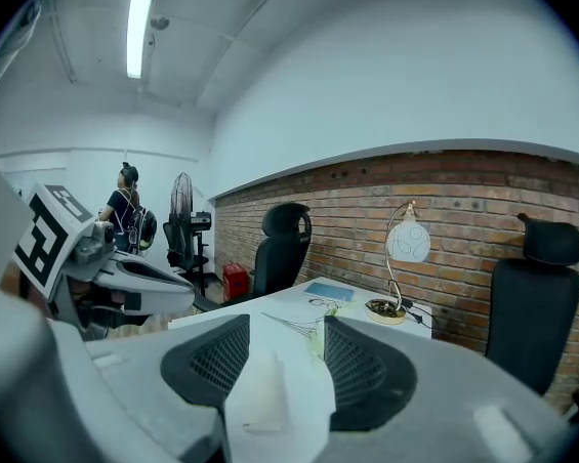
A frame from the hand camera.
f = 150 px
the point at (156, 192) distance from viewpoint	2.1 metres
further back: the point at (404, 180) or the point at (190, 135)	the point at (190, 135)
the point at (198, 112) camera range	2.3 metres
farther from viewpoint the point at (383, 144) vs the point at (155, 240)	the point at (155, 240)
the point at (370, 141) depth from viewpoint	0.6 metres
straight-line distance the point at (404, 180) to the point at (156, 192)	3.1 metres
direct distance the point at (383, 144)–the point at (155, 240)	3.1 metres
